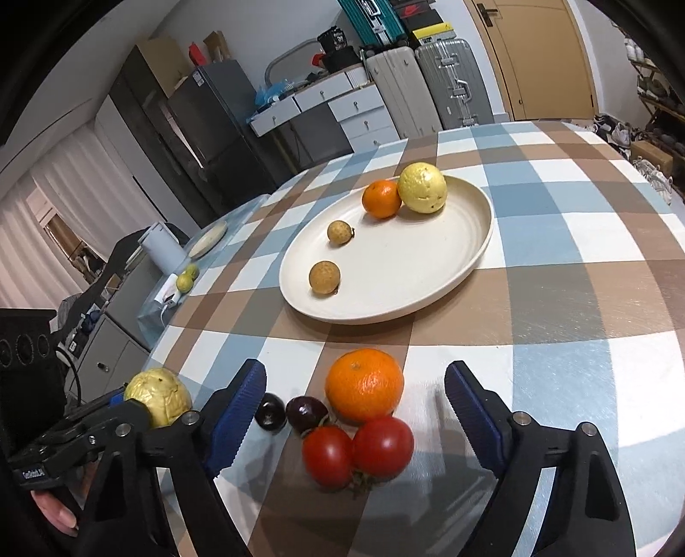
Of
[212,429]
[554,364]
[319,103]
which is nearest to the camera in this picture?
[212,429]

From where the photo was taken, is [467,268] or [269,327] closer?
[467,268]

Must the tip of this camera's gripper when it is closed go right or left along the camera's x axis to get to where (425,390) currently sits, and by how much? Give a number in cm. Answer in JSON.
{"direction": "right", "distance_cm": 3.9}

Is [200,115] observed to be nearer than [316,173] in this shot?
No

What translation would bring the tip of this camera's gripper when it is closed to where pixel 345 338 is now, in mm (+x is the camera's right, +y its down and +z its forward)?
(-8, -6, 63)

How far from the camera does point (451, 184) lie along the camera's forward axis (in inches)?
9.24

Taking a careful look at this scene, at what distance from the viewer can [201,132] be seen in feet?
5.364

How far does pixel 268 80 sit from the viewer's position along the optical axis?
1583 mm

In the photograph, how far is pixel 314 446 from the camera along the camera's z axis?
4.58 inches

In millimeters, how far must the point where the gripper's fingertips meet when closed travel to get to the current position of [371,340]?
53

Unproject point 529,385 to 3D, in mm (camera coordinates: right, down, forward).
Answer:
(94, 48, 113)

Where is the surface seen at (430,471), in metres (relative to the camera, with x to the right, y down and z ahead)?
(0.038, 0.088, 0.108)

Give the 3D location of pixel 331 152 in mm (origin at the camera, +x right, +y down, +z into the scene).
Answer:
(-214, -1294, 2111)

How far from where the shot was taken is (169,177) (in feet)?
7.017

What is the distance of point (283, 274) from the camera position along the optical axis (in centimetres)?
23.8

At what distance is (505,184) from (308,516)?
0.339m

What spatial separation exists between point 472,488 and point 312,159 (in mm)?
2545

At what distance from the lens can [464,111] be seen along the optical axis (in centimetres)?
121.7

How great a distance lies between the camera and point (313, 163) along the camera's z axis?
2196mm

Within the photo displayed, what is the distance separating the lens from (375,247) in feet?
0.808

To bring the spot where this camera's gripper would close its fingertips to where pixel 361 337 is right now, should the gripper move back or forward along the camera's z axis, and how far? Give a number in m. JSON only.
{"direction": "forward", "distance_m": 0.057}

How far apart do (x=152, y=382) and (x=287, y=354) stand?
0.116 meters

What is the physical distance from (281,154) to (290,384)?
2274mm

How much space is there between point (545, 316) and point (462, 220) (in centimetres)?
12.0

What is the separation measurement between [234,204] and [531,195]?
2569 millimetres

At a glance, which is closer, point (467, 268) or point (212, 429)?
point (212, 429)

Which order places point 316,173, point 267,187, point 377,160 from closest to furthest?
point 377,160 → point 316,173 → point 267,187
